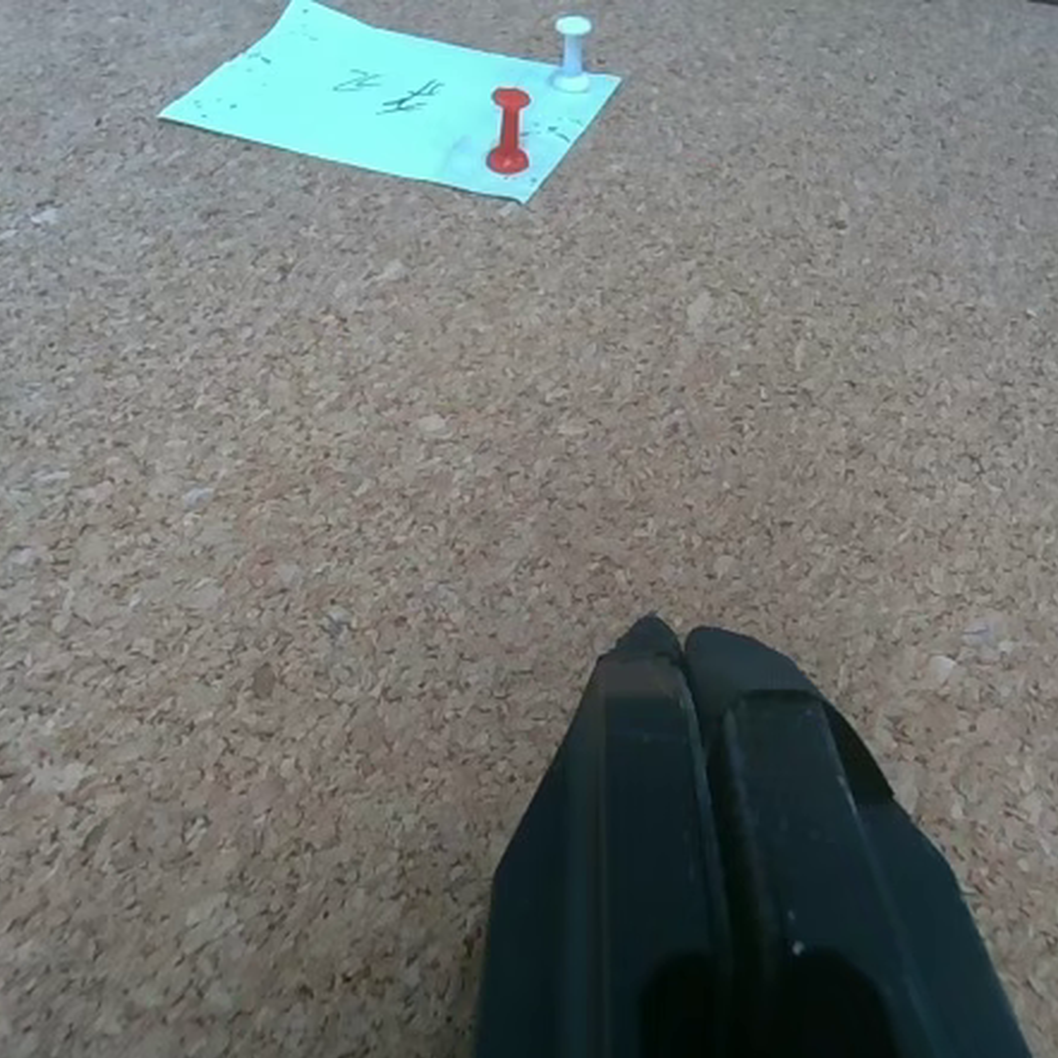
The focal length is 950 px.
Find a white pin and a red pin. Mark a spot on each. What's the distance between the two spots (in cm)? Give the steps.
White pin: pixel (575, 41), depth: about 18.7 cm
Red pin: pixel (508, 128), depth: about 16.8 cm
Difference in the image plane: about 2.9 cm
Depth difference = 18.7 - 16.8 = 1.9 cm
Straight-line distance = sqrt(difference in the image plane^2 + depth difference^2) = sqrt(2.9^2 + 1.9^2) = 3.5 cm
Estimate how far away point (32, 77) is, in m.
0.184
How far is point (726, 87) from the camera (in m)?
0.189
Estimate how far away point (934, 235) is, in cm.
15.9
